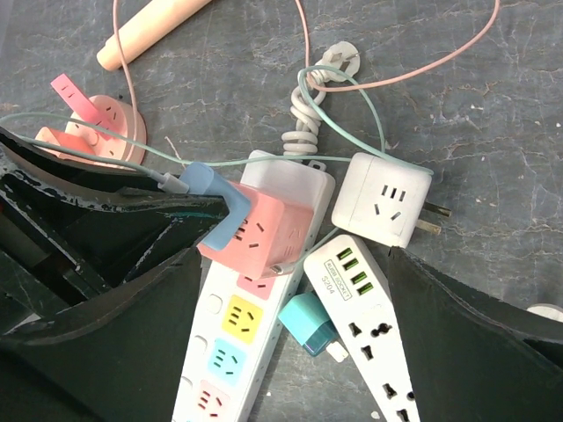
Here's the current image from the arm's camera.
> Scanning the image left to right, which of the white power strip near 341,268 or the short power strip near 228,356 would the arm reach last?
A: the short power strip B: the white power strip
B
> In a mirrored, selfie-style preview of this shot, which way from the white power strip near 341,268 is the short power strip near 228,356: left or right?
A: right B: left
A
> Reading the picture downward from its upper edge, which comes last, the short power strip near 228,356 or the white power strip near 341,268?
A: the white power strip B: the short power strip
B
